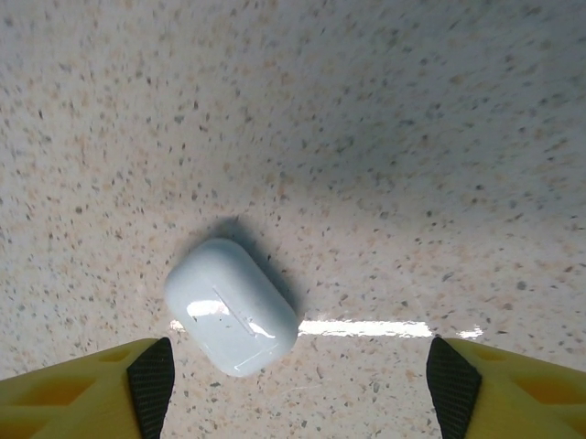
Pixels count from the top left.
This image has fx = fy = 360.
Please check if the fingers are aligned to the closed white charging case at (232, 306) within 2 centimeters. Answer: no
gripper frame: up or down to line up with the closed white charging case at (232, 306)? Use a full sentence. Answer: To aim directly at the closed white charging case at (232, 306), the end effector must shift, in its own frame, down.
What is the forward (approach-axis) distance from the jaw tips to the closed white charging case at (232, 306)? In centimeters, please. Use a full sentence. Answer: The closed white charging case at (232, 306) lies ahead of the gripper tips, along the gripper axis, by 4.8 centimeters.
